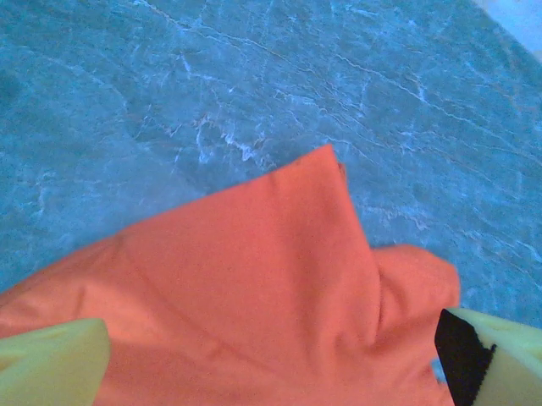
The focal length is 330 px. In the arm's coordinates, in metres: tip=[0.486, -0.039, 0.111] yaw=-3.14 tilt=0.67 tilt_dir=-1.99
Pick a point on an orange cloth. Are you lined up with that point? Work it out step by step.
Orange cloth: pixel (251, 295)
Where the gripper would land if lowered straight down: (220, 292)
Offset right in the picture ≈ 0.017 m
Offset up in the picture ≈ -0.003 m
Picture right, in the arm's axes = (cos(yaw), sin(yaw)) = (cos(-3.14), sin(-3.14)) = (-1.000, -0.002)
Picture up, in the arm's axes = (-sin(yaw), cos(yaw)) = (0.002, -1.000)
Move = offset right * picture right + offset up * picture up = 0.017 * (-1.000, -0.002) + (-0.003) * (0.002, -1.000) = (-0.017, 0.003) m
New position = tip + move = (0.486, -0.039) + (-0.017, 0.003) = (0.469, -0.036) m
Distance to move = sqrt((-0.017)^2 + 0.003^2) = 0.017 m
Lined up (within 0.02 m)? 0.017 < 0.02, so yes
